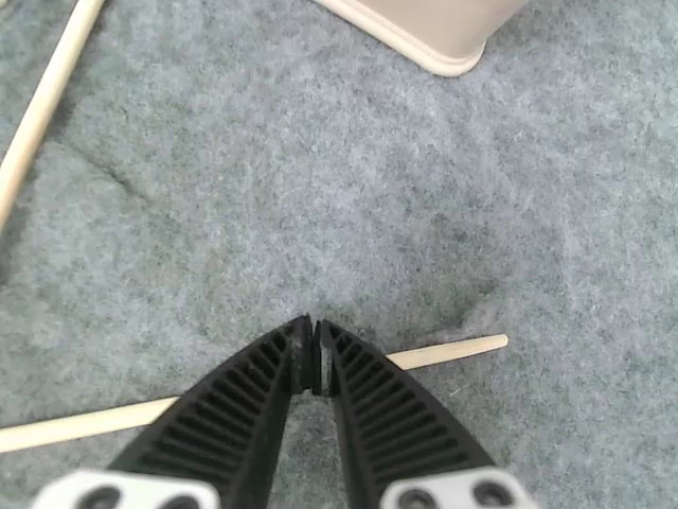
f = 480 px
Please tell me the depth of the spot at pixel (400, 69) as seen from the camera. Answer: 17.6 cm
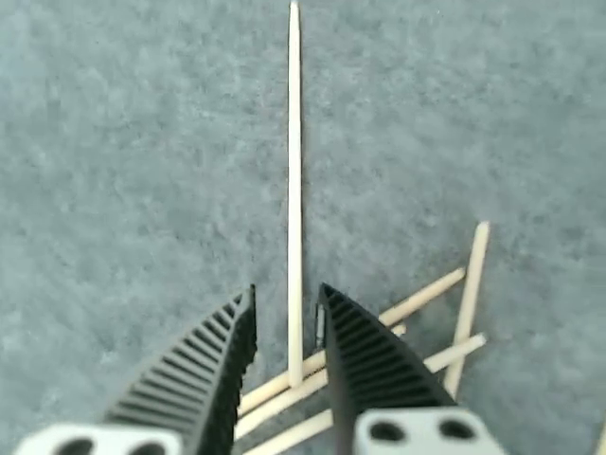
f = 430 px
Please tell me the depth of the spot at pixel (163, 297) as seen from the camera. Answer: 15.9 cm
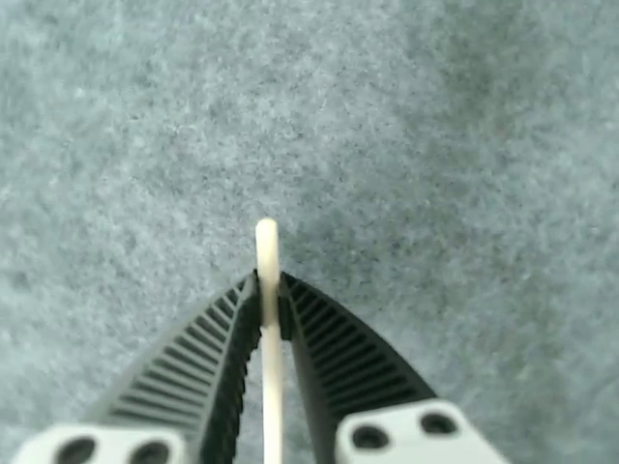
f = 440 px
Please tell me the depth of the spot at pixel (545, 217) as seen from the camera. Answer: 16.5 cm
